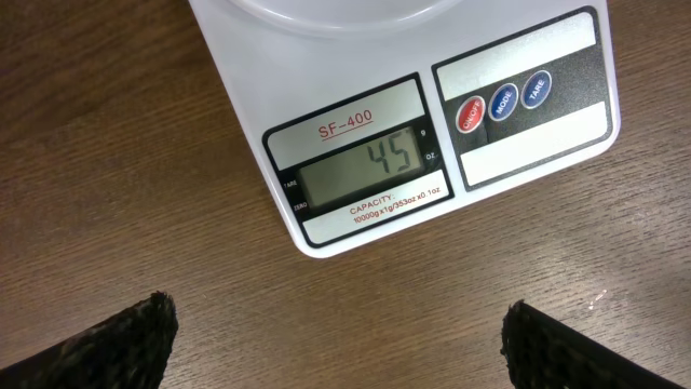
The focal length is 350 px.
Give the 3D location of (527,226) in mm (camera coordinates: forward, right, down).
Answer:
(175, 91, 15)

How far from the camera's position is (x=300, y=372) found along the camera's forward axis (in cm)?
18.5

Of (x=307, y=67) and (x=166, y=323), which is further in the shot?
(x=307, y=67)

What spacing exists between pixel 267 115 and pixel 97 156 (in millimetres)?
91

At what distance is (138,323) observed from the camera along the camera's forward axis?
0.262 feet

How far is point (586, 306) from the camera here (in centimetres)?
18.2

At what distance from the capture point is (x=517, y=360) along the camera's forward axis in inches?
3.57

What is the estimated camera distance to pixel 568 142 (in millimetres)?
152

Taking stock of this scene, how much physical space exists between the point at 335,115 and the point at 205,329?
12.8 centimetres

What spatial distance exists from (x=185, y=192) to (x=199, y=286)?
0.048 metres

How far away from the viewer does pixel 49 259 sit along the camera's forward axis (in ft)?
0.569

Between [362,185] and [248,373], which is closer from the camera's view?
[362,185]

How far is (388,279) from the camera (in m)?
0.178

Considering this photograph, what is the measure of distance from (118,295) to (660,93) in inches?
11.20

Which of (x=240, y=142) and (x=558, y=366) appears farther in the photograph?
(x=240, y=142)

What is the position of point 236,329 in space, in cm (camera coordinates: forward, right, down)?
(18.1, -5.7, 6.9)

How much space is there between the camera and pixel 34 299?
0.579 ft
